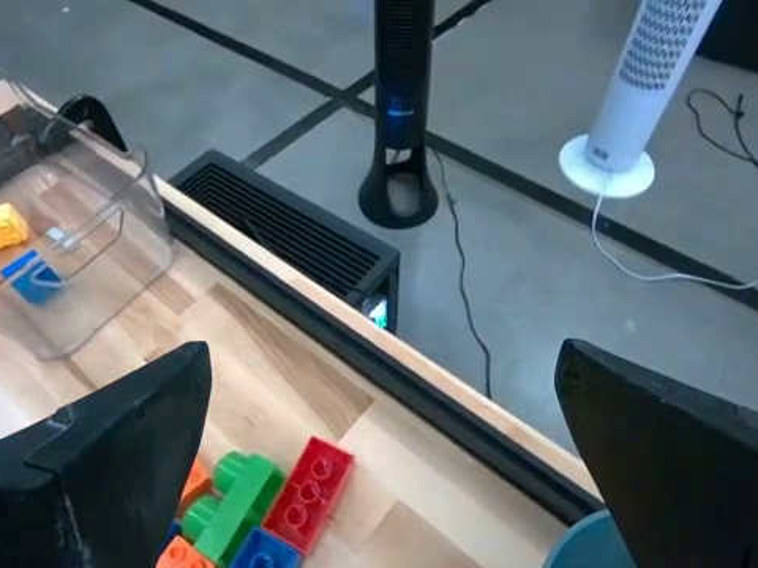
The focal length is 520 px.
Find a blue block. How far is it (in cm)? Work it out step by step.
Position in the image: (38, 284)
Edges: (18, 291), (46, 265)
Apparent size = √((46 − 18)² + (291 − 265)²) = 38 px
Physical size ≈ 2.4 cm
Depth = focal length × physical size ÷ apparent size = 520 × 2.4 ÷ 38 = 32.8 cm
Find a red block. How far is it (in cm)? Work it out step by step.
Position in the image: (315, 483)
Edges: (287, 482), (332, 508)
Apparent size = √((332 − 287)² + (508 − 482)²) = 52 px
Physical size ≈ 3.3 cm
Depth = focal length × physical size ÷ apparent size = 520 × 3.3 ÷ 52 = 33.0 cm
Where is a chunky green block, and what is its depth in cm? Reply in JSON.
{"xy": [220, 519], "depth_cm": 30.2}
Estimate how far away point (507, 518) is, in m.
0.323
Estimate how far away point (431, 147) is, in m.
1.786
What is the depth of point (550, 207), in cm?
159.2
